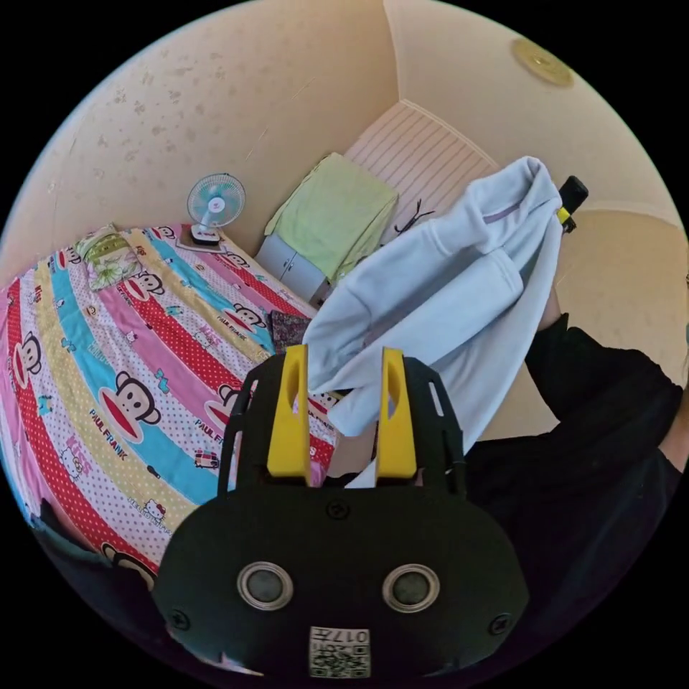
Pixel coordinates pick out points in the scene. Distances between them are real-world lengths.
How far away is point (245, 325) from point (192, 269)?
415 millimetres

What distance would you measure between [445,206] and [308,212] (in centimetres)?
132.2

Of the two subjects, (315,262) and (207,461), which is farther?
(315,262)

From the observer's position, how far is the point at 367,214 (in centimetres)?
154.4

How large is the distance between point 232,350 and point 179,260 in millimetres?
582

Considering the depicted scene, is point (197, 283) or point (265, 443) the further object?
point (197, 283)

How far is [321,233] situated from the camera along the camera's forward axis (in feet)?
5.34

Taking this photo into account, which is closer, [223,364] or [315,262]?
[223,364]

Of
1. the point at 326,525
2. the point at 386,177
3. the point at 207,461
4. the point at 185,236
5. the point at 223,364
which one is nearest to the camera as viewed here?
the point at 326,525

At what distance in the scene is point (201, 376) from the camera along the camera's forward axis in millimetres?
513

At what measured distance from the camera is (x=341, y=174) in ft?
4.62

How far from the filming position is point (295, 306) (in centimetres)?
105.6

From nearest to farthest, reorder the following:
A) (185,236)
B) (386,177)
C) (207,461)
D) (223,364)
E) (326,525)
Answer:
(326,525) < (207,461) < (223,364) < (185,236) < (386,177)

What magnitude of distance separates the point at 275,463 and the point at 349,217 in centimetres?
193.6

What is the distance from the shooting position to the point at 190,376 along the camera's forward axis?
19.24 inches

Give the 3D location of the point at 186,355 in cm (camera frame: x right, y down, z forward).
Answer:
(-50.2, 1.0, 51.2)

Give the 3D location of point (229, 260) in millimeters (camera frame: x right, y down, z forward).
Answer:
(-659, -510, 947)

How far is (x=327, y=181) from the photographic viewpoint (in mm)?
1439

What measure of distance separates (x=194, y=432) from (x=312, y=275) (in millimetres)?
1685

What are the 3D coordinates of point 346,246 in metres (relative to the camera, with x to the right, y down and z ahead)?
(-0.015, -0.938, 1.666)

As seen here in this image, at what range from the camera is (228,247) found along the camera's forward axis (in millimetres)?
1012

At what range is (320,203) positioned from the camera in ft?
4.99

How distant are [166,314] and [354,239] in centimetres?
156.7
